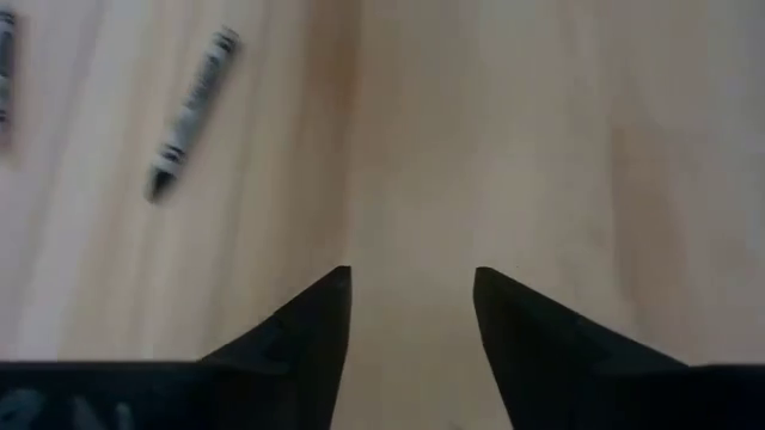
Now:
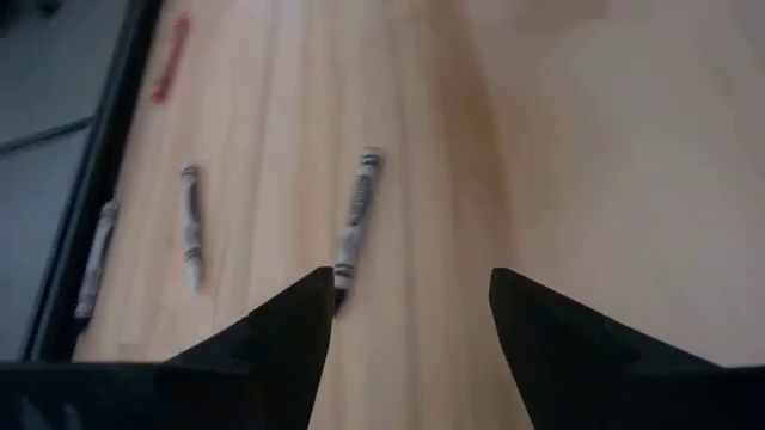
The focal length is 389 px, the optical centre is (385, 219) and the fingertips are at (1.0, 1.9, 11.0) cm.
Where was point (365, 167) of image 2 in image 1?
[217, 49]
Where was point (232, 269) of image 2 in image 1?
[45, 139]
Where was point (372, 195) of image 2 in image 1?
[219, 80]
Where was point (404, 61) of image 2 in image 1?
out of view
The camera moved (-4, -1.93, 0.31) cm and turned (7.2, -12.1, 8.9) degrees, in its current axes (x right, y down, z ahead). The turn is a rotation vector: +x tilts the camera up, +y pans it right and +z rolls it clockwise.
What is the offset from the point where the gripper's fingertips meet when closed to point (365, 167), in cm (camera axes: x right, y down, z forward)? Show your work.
Same point in image 1: (217, 49)
Lens distortion: small
With the camera's turn undone = (217, 49) rotated by (-7.2, 12.1, -8.9) degrees = (294, 132)
Parallax in x = 294 - 365 = -71 px
Pixels from centre = 294 - 385 = -91 px
Depth = (focal length · move right - pixels from centre · move ahead) / parallax = (389 · (-4) - (-91) · 0.31) / (-71) = (-1556 - (-28.21)) / (-71) = -1527.79 / (-71) = 21.5 cm
Right of the camera = (x - centre x) · depth / focal length = (365 - 385) · 21.5 / 389 = -1.1 cm
Down from the camera = (y - centre y) · depth / focal length = (167 - 219) · 21.5 / 389 = -2.9 cm
Offset = (right, down, depth) - fingertips = (-1.1, -2.9, 21.5) - (1.0, 1.9, 11.0) = (-2.1, -4.8, 10.5) cm
Is that point where the fingertips would close? no
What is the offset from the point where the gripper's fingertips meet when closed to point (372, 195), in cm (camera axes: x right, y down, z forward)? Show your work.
Same point in image 1: (219, 80)
Lens distortion: small
With the camera's turn undone = (219, 80) rotated by (-7.2, 12.1, -8.9) degrees = (299, 159)
Parallax in x = 299 - 372 = -73 px
Pixels from centre = 299 - 385 = -86 px
Depth = (focal length · move right - pixels from centre · move ahead) / parallax = (389 · (-4) - (-86) · 0.31) / (-73) = (-1556 - (-26.66)) / (-73) = -1529.34 / (-73) = 20.9 cm
Right of the camera = (x - centre x) · depth / focal length = (372 - 385) · 20.9 / 389 = -0.7 cm
Down from the camera = (y - centre y) · depth / focal length = (195 - 219) · 20.9 / 389 = -1.3 cm
Offset = (right, down, depth) - fingertips = (-0.7, -1.3, 20.9) - (1.0, 1.9, 11.0) = (-1.7, -3.2, 9.9) cm
Is that point where the fingertips would close? no
